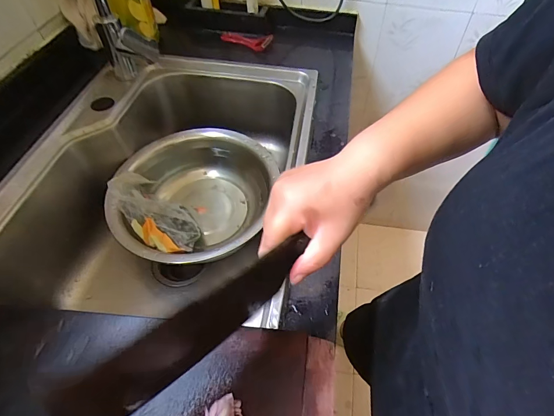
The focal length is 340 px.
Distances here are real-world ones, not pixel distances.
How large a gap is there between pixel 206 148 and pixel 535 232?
659 millimetres

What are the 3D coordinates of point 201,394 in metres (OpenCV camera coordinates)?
(-0.069, 0.175, 0.327)

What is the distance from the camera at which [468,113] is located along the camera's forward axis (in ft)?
0.98

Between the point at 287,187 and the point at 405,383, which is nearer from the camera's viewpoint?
the point at 287,187

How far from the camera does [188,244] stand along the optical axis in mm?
592

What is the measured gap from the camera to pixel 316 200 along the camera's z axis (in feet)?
0.86

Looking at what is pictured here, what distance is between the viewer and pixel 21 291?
1.764 ft

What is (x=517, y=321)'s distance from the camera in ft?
0.51

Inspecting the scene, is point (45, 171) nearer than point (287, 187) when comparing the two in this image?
No

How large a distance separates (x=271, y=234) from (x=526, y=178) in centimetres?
17.3

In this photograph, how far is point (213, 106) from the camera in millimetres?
801

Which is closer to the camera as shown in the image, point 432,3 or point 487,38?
point 487,38

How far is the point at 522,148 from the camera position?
7.45 inches

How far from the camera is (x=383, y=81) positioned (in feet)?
3.01

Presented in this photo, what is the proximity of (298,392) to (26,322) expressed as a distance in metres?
0.29

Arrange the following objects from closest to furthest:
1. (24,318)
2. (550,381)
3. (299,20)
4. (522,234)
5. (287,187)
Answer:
(550,381), (522,234), (287,187), (24,318), (299,20)

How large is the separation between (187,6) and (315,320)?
2.631 ft

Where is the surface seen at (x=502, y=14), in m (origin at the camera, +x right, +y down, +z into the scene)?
(0.511, -0.437, 0.716)

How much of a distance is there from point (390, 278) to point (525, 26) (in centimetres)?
117.0

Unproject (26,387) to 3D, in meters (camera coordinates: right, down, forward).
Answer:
(-0.231, 0.167, 0.340)

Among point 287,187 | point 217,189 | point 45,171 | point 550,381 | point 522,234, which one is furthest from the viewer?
point 217,189

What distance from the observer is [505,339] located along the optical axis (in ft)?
0.52

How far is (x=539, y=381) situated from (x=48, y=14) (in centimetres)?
91.2
